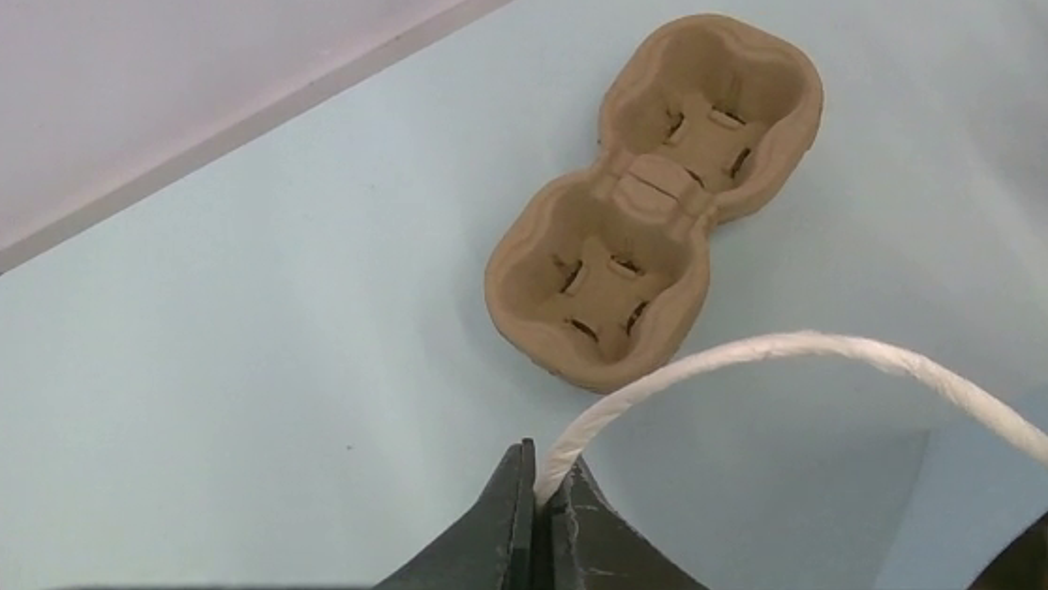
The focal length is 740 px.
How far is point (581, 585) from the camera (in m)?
0.076
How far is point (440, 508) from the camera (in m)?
0.424
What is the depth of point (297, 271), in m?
0.481
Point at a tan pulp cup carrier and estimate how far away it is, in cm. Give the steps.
Location: (708, 117)
Edge pixels: (541, 366), (763, 33)
Size in the image = √((763 - 541)² + (366 - 33)²) = 400 px
Physical size ≈ 21.2 cm
Distance from the camera = focal length × physical size / size in the image = 740 × 21.2 / 400 = 39.2 cm
